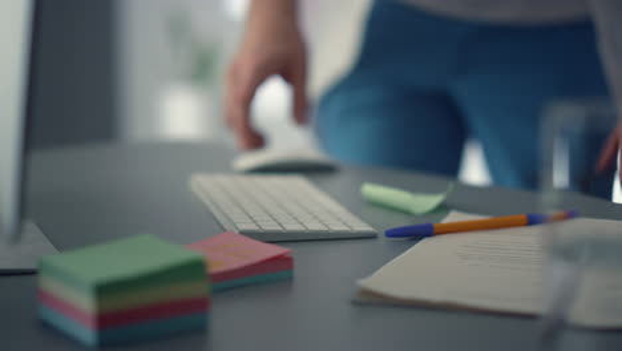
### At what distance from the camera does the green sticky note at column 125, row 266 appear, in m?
Around 0.620 meters

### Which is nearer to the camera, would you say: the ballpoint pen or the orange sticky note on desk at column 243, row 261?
The orange sticky note on desk

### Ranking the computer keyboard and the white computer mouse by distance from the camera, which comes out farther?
The white computer mouse

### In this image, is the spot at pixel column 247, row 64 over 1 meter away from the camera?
Yes

